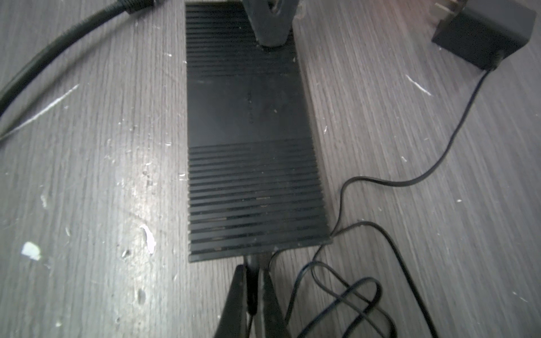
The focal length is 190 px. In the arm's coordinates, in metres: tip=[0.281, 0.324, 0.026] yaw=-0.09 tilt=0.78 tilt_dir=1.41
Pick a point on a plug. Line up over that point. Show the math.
Plug: pixel (483, 29)
Going straight down, the gripper lands at: (255, 273)
Gap right in the picture ≈ 0.165 m
Gap up in the picture ≈ 0.152 m
Picture right, in the arm's axes = (cos(yaw), sin(yaw)) = (cos(-0.09), sin(-0.09)) = (0.996, -0.090)
Picture up, in the arm's axes = (-sin(yaw), cos(yaw)) = (0.090, 0.996)
Move = gap right × picture right + gap up × picture up = 0.165 × (0.996, -0.090) + 0.152 × (0.090, 0.996) = (0.178, 0.137) m
Goal = tip + move = (0.281, 0.324) + (0.178, 0.137) = (0.459, 0.461) m
Distance to move = √(0.178² + 0.137²) = 0.225 m
Lined up already (within 0.02 m)? 0.225 ≥ 0.02, so no
